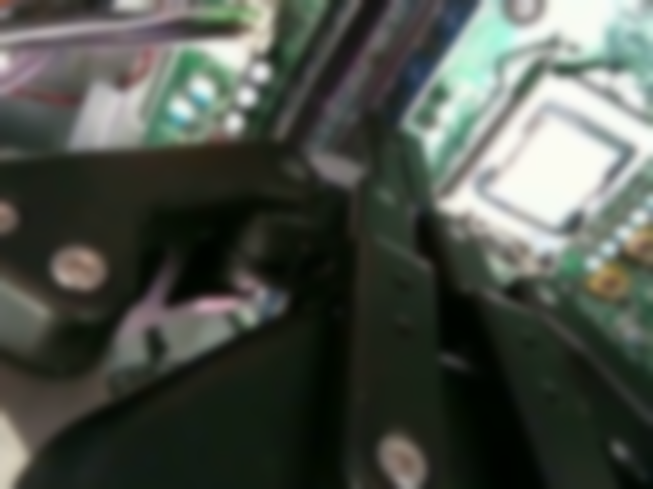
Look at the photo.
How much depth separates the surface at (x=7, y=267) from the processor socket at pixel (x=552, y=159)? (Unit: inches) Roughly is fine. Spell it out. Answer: five inches
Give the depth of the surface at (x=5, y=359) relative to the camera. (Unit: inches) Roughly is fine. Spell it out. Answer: three inches
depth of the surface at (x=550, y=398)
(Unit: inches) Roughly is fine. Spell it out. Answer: three inches
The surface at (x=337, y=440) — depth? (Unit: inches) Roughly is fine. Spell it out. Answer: three inches
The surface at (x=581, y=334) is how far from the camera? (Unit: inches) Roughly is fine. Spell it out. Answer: five inches
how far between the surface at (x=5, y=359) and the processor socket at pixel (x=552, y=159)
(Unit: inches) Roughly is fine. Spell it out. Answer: seven inches
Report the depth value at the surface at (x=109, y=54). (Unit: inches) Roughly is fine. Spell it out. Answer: eight inches
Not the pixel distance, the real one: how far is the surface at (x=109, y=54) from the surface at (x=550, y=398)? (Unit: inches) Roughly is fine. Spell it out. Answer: seven inches
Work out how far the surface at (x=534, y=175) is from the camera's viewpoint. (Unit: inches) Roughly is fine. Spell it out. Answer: eight inches
